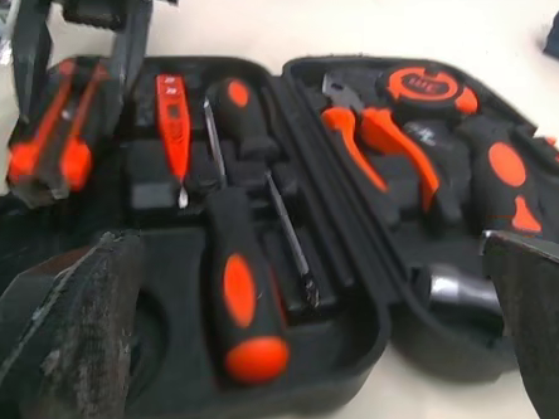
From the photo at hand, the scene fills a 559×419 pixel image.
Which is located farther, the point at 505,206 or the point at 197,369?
the point at 505,206

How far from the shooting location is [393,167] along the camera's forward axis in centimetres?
26.1

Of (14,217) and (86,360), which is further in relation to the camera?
(14,217)

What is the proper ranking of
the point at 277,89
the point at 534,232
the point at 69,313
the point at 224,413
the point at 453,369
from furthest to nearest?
the point at 277,89, the point at 534,232, the point at 453,369, the point at 224,413, the point at 69,313

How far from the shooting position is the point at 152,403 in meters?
0.149

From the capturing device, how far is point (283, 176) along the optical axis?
247 millimetres

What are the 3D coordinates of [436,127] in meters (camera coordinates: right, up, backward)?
(0.095, 0.050, -0.298)

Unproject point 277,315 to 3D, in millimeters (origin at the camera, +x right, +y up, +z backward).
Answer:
(-1, -38, -180)

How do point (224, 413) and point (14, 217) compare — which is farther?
point (14, 217)

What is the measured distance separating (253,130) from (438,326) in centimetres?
14.8

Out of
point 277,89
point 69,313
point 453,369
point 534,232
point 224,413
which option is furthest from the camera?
point 277,89

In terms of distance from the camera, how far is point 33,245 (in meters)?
0.199

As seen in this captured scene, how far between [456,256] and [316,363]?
0.282 ft

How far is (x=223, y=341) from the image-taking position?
6.76 inches

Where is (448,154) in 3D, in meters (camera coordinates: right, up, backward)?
(0.095, 0.031, -0.276)

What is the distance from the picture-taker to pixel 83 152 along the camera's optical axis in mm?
216

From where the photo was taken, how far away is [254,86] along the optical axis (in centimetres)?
31.8

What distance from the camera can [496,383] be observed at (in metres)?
0.189

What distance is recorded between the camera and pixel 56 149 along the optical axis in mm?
214

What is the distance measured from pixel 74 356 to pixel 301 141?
0.211 metres

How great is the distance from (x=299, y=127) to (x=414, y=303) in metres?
0.129

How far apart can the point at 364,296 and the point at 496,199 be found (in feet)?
0.315

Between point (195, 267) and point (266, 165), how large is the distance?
0.081m
